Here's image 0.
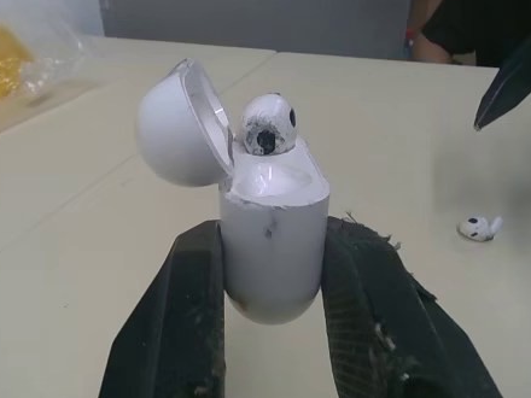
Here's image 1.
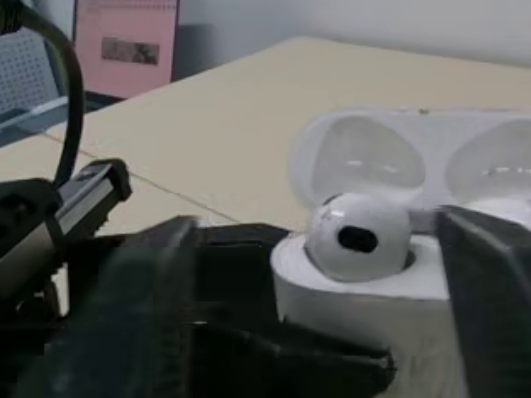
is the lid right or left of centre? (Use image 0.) left
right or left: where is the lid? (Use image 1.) right
